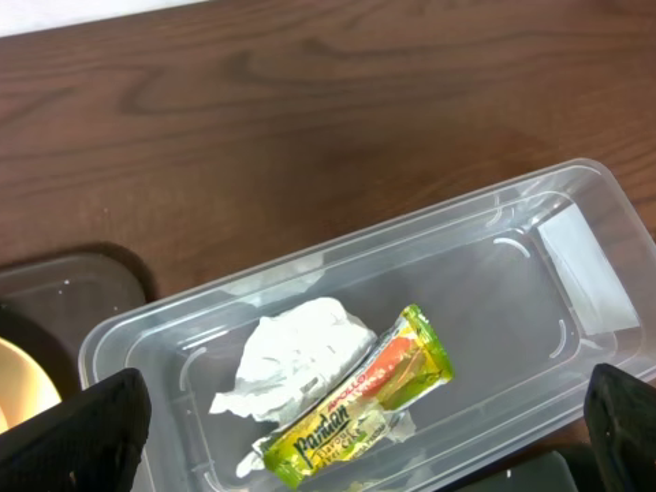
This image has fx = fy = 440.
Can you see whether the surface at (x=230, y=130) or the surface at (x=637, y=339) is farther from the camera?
The surface at (x=230, y=130)

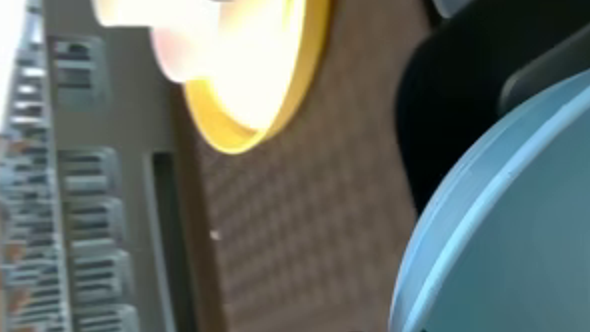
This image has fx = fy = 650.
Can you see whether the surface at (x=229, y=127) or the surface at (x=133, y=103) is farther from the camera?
The surface at (x=133, y=103)

